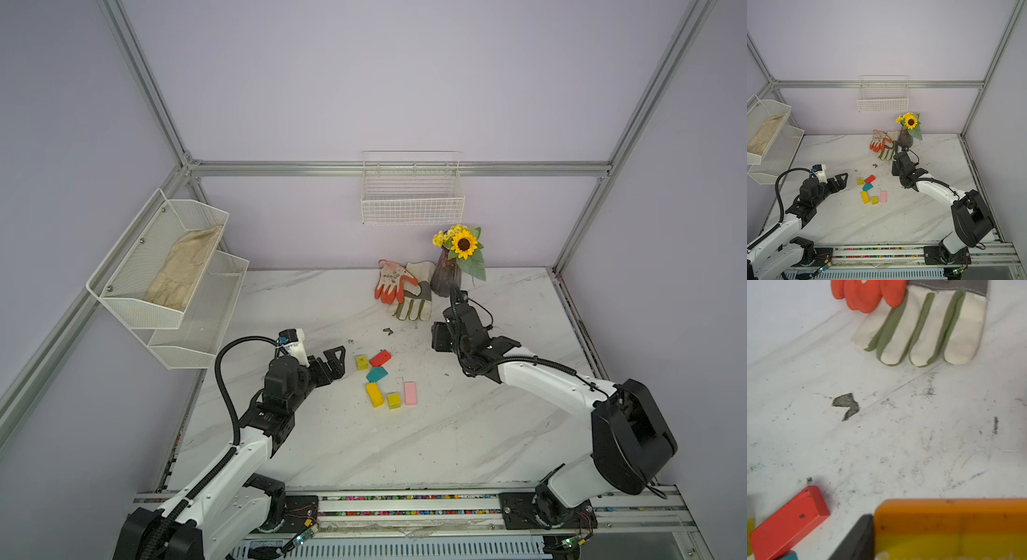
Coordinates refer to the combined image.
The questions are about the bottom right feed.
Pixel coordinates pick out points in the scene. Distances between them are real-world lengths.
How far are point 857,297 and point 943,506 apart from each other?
10.92 inches

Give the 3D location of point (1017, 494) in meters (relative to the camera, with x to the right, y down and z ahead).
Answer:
(0.107, 0.059, 0.210)

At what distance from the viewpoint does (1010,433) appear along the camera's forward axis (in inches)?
8.78

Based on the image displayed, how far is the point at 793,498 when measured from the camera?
10.85 inches

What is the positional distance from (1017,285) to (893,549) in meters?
0.276

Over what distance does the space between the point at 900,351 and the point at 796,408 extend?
12.6 centimetres

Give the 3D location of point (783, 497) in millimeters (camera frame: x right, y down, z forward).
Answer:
(-90, 65, 298)

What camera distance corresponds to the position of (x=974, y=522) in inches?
3.32

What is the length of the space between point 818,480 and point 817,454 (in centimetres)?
2.3

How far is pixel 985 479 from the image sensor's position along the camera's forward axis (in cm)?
22.4

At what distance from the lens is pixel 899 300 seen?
0.288m

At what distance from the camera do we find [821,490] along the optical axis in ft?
0.931

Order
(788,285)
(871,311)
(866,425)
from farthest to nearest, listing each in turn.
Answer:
1. (788,285)
2. (871,311)
3. (866,425)

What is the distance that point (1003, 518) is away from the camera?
8.2cm

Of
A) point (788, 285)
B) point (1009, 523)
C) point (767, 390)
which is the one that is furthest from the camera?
point (788, 285)

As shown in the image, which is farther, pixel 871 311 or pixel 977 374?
pixel 871 311

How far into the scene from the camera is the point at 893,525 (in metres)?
0.093

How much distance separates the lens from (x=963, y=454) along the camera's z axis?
23.7 centimetres

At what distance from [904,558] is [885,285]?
26.8 centimetres

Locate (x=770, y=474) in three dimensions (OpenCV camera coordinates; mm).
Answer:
(-106, 46, 311)

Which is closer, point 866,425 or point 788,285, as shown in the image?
point 866,425

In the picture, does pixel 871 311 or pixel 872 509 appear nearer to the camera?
pixel 872 509

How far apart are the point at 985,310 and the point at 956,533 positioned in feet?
0.783
